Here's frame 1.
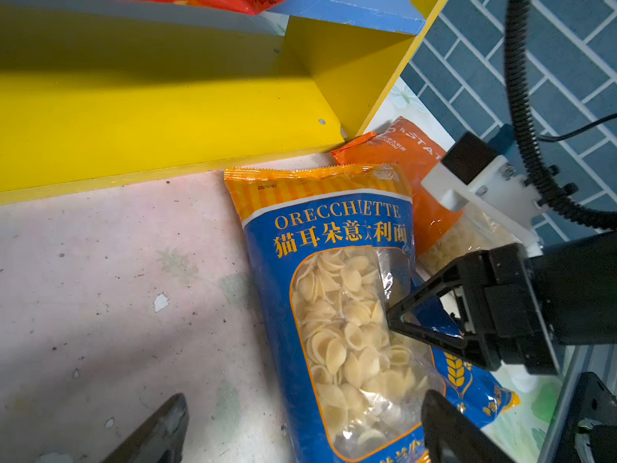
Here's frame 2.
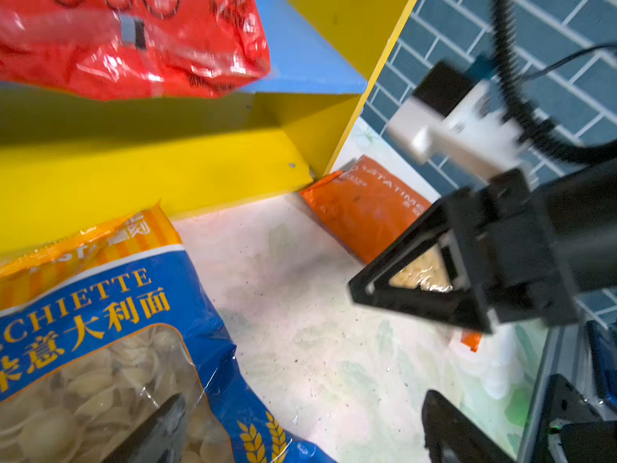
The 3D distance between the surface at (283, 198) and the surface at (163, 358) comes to 23.7 cm.
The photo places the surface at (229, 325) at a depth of 23.4 cm.
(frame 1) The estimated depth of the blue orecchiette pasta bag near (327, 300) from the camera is 18.3 cm.
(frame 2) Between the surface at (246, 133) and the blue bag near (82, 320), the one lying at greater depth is the surface at (246, 133).
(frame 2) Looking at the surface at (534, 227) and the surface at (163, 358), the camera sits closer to the surface at (534, 227).
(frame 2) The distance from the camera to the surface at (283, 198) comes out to 35.5 cm.
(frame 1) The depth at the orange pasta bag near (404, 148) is 32.5 cm.
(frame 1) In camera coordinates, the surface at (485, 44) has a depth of 47.8 cm.
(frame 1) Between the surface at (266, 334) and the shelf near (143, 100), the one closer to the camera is the surface at (266, 334).
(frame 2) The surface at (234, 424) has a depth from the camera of 15.2 cm.
